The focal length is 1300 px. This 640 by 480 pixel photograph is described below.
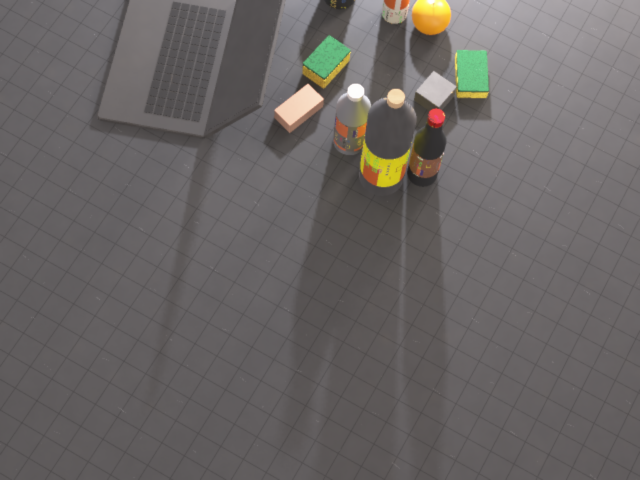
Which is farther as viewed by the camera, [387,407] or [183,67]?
[183,67]

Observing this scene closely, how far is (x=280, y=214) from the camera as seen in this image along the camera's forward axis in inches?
98.27

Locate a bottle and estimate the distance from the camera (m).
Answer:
[387, 144], 2.325 m

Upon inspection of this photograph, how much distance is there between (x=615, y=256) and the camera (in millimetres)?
2489

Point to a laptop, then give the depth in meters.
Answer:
[191, 64], 2.606 meters

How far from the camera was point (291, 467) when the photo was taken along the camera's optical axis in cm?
230.1

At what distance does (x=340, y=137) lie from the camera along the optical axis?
2.502 meters

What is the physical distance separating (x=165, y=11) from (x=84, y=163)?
1.224 ft

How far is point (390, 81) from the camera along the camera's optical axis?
2623mm

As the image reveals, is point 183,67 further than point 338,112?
Yes

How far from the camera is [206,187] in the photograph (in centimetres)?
251.3

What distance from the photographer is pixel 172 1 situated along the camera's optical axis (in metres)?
2.664

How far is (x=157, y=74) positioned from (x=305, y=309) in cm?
57.6

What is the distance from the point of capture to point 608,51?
267.2 cm

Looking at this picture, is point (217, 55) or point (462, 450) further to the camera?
point (217, 55)

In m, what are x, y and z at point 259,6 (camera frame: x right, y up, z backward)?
(-0.119, 0.461, -2.558)

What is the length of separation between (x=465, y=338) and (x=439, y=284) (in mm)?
116

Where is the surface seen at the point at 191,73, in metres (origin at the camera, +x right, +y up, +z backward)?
(-0.258, 0.334, -2.597)

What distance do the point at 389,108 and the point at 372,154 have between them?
140 millimetres
